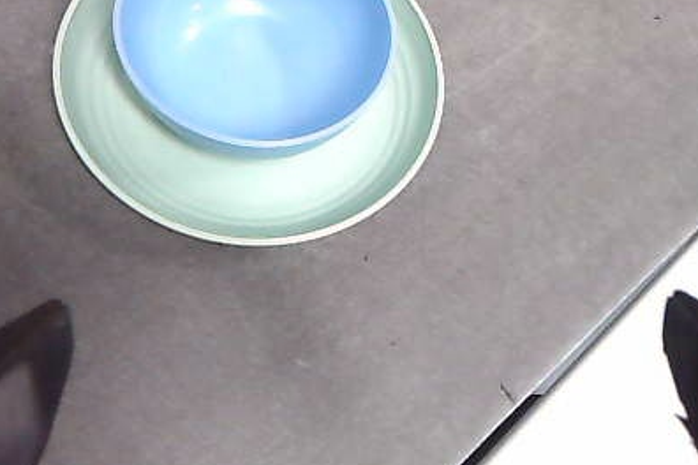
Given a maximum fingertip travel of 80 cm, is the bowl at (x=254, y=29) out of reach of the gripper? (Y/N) N
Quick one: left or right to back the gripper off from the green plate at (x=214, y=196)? right
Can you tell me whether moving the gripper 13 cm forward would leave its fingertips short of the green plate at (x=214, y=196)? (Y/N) Y
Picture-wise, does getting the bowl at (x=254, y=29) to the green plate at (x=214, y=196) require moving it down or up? down
